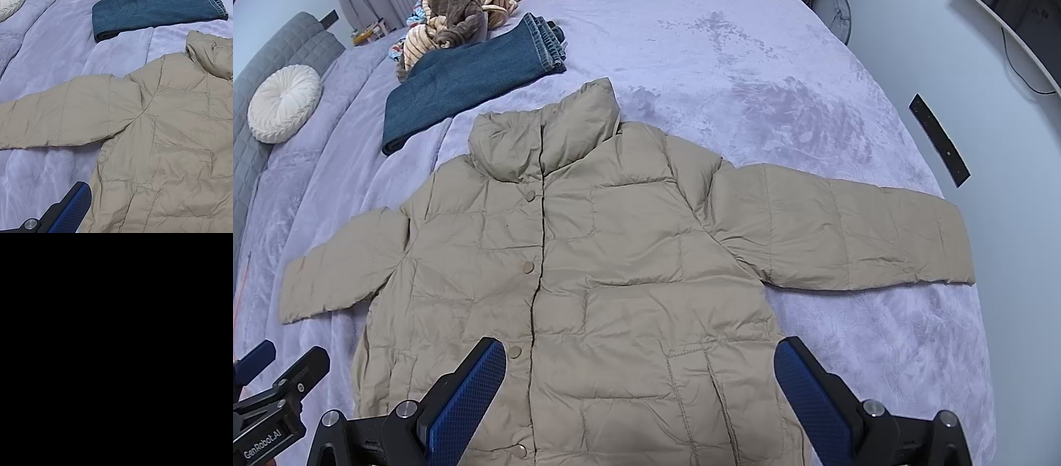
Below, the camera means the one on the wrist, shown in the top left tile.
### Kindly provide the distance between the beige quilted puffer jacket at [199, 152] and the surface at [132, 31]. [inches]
15.9

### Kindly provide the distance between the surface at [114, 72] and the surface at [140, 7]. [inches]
10.9

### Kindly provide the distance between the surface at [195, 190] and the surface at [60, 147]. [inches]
10.5

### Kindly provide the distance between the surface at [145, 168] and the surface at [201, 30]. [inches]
16.4

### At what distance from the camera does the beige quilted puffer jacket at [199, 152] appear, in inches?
11.5

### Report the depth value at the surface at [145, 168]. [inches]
12.0

